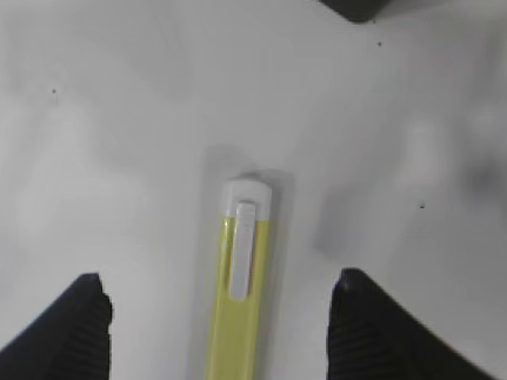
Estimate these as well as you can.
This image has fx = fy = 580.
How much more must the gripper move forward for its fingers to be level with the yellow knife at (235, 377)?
38 mm

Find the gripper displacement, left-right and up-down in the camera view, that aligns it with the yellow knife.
right 7 mm, then down 62 mm

